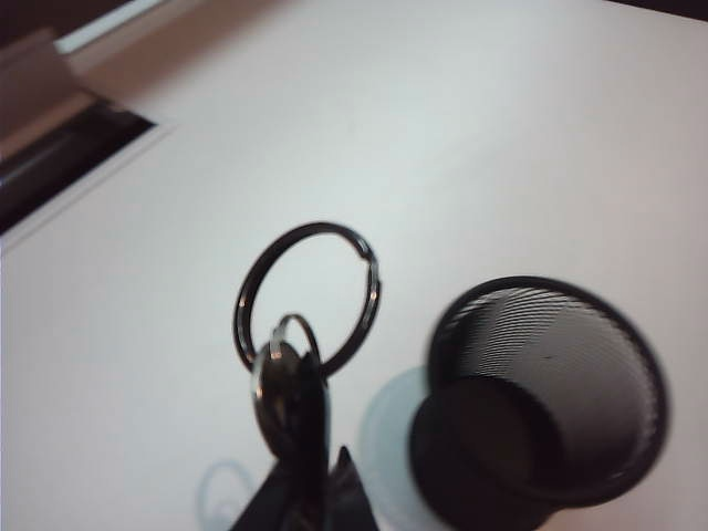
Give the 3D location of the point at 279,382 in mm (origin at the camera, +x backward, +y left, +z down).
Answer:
(-96, 16, 22)

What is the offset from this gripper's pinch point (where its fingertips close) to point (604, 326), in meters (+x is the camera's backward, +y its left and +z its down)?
(-0.114, -0.109, -0.013)

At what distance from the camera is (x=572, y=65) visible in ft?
1.589

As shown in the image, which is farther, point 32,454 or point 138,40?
point 138,40

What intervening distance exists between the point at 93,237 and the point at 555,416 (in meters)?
0.315

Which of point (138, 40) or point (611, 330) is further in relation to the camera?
point (138, 40)

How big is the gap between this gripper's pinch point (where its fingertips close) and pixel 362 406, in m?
0.191

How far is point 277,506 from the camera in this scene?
79 millimetres

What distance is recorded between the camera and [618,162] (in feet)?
1.331

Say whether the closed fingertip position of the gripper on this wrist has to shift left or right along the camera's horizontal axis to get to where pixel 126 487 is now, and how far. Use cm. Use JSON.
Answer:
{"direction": "left", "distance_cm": 11.0}

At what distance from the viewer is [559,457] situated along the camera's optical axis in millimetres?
259

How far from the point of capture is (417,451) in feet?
0.844

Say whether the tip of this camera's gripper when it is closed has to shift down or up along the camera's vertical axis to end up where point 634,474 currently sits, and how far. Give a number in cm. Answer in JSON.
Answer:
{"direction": "down", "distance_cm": 3.2}

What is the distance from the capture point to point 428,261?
1.125 ft

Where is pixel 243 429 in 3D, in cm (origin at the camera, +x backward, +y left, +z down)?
(-27.2, 6.5, 8.8)

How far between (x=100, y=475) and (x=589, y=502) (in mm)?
229

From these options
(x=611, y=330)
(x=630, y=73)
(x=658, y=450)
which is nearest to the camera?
(x=658, y=450)

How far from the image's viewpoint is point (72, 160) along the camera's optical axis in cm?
39.2

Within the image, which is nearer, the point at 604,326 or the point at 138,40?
the point at 604,326

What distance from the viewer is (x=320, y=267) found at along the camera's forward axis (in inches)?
13.29

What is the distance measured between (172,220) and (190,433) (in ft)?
0.515

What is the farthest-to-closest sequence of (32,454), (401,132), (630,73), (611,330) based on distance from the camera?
(630,73), (401,132), (32,454), (611,330)

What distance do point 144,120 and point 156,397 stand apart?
25.1 cm

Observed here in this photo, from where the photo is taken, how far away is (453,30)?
20.41 inches

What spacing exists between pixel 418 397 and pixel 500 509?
0.074 meters

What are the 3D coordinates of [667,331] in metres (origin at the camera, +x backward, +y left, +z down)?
(-0.314, -0.189, 0.040)

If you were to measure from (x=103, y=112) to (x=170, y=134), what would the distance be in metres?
0.068
